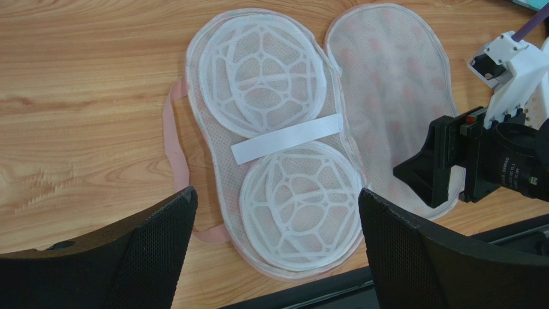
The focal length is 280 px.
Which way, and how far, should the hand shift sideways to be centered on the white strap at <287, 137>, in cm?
Something like 1 cm to the right.

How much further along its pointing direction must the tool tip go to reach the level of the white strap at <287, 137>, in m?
Looks like 0.16 m.

